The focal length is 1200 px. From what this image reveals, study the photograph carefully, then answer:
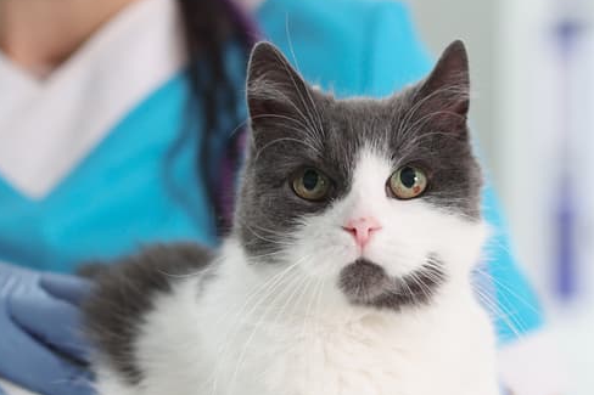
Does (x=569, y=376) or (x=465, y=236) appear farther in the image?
(x=569, y=376)

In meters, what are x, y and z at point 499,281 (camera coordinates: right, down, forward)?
(0.20, 0.08, 1.17)

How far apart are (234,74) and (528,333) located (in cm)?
49

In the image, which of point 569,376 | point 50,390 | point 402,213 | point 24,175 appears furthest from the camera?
point 569,376

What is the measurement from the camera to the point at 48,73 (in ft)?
5.17

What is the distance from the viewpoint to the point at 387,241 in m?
0.85

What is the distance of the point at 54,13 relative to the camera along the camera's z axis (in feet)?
5.18

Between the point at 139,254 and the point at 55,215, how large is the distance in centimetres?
30

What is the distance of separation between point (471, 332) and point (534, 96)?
90.5 inches

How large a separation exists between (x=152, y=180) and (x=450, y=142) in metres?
0.59

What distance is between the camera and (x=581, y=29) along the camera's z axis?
311cm

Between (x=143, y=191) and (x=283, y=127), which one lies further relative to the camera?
(x=143, y=191)

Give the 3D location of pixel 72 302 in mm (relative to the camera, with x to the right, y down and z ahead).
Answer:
(-209, 98, 1128)

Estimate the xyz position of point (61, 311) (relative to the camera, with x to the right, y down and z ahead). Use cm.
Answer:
(-21, 10, 110)

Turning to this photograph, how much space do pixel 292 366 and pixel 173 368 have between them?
0.12 meters

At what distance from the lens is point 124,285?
1060 mm

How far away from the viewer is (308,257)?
2.86 feet

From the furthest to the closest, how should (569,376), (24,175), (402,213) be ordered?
(569,376)
(24,175)
(402,213)

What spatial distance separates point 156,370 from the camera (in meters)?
0.99

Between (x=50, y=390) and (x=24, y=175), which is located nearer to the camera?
(x=50, y=390)

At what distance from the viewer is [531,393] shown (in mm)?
1300

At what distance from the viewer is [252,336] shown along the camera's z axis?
93 cm

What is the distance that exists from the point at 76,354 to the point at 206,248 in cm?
16
